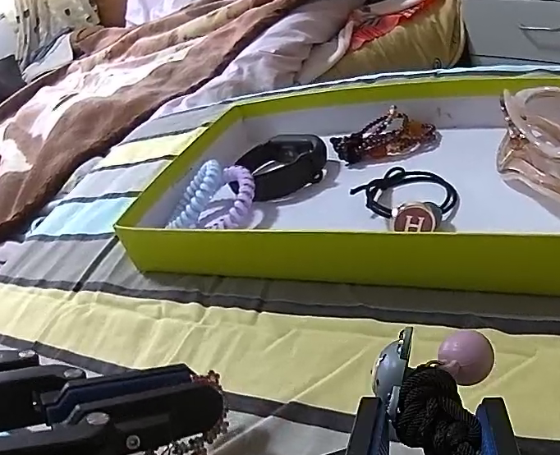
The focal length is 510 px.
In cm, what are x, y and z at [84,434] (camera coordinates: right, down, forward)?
(-5.8, 5.4, 12.6)

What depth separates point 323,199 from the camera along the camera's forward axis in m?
0.282

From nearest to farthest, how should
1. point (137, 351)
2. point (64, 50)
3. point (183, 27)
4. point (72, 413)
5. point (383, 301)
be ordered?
point (72, 413)
point (383, 301)
point (137, 351)
point (183, 27)
point (64, 50)

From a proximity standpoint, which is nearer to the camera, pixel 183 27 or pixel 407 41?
pixel 407 41

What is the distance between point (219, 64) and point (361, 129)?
57.1 centimetres

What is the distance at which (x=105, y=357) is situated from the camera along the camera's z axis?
25.0 cm

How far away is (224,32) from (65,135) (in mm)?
429

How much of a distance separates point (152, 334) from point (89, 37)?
2063 mm

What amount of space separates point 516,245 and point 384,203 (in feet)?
0.330

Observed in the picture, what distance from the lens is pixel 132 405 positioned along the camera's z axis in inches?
5.85

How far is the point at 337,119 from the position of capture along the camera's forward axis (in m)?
0.343

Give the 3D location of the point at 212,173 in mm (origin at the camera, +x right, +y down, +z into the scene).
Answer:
(-40, -31, 292)

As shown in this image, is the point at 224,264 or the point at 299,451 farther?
the point at 224,264

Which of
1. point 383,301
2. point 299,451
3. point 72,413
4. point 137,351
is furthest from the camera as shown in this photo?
point 137,351

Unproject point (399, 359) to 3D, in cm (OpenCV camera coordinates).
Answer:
(2.8, 3.1, 11.3)

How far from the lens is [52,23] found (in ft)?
8.058

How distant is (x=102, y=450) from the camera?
0.412ft

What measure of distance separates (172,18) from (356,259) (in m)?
1.449

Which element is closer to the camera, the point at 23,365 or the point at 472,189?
the point at 23,365

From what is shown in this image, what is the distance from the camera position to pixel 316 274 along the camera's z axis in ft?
0.746

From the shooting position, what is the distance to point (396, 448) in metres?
0.152

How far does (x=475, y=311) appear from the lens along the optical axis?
0.605ft

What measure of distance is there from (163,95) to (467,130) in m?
0.659
